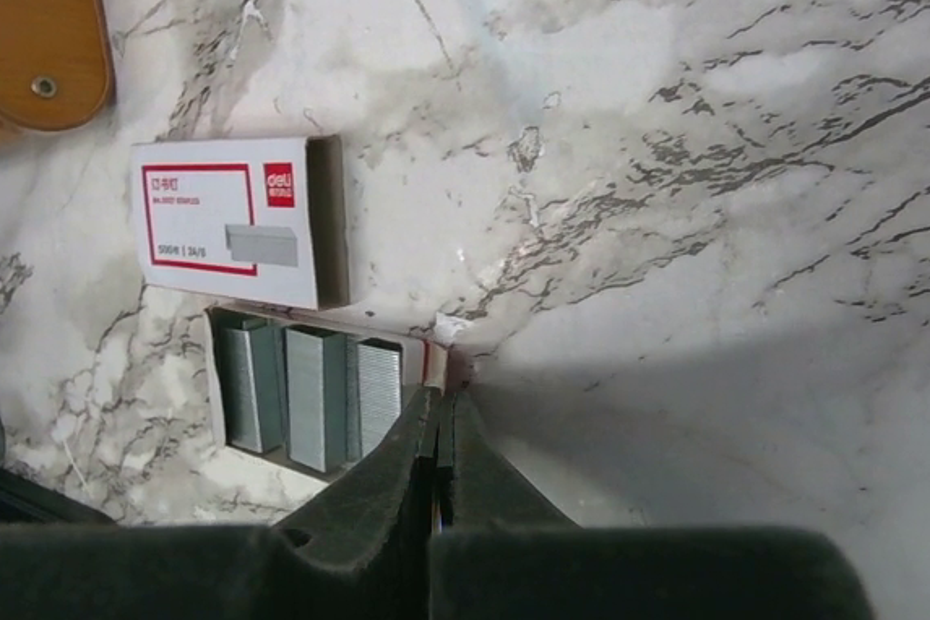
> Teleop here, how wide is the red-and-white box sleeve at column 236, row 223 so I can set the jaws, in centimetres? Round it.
About 4cm.
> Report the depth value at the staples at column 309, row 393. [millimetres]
It's 175mm away.
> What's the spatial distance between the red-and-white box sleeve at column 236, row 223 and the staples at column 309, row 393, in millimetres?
Somewhere around 45mm.
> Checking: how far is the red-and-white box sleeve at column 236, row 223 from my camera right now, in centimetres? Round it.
17cm.
